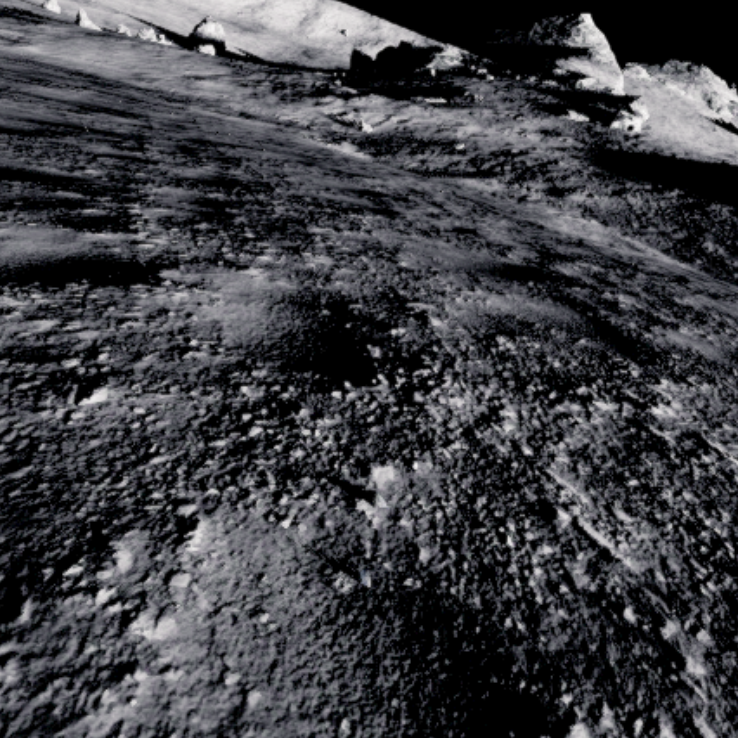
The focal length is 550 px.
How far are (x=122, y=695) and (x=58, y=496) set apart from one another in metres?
0.43

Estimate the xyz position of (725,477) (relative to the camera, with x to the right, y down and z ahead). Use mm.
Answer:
(1193, 360, 1937)

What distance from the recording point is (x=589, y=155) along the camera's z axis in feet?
108

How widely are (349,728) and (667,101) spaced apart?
75.9 meters

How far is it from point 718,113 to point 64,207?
84.8 m

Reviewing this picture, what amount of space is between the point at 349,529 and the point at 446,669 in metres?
0.33

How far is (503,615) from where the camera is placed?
3.42ft

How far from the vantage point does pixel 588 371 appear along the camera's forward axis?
268 centimetres

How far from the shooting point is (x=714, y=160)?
40.1m

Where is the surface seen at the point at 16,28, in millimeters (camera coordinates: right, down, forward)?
(-18624, -17971, 27699)

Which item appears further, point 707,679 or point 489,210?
point 489,210

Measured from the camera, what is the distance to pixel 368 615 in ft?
3.13

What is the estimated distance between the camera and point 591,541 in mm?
1353

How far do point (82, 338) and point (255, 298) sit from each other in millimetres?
877

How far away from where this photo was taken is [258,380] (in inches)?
65.8

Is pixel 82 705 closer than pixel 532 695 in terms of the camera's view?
Yes

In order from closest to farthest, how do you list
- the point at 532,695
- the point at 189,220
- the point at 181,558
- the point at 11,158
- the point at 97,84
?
1. the point at 532,695
2. the point at 181,558
3. the point at 189,220
4. the point at 11,158
5. the point at 97,84

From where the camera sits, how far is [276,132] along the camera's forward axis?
17420 millimetres

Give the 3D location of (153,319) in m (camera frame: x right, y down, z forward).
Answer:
(-0.75, -0.17, 1.88)

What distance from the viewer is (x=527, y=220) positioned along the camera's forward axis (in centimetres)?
1273

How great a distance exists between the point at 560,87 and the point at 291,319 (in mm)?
60513

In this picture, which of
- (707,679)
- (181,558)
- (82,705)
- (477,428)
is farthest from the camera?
(477,428)
